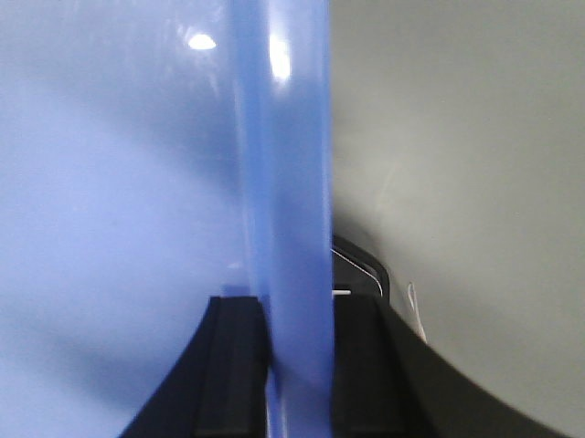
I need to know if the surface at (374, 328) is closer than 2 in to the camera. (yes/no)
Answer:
no
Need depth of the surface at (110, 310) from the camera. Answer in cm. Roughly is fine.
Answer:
around 15 cm
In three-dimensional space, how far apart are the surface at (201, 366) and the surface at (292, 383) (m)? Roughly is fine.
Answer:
around 0.03 m
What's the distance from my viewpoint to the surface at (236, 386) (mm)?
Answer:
around 80 mm
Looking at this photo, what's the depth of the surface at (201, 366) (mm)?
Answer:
around 85 mm
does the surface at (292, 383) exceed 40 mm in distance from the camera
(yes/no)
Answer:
yes
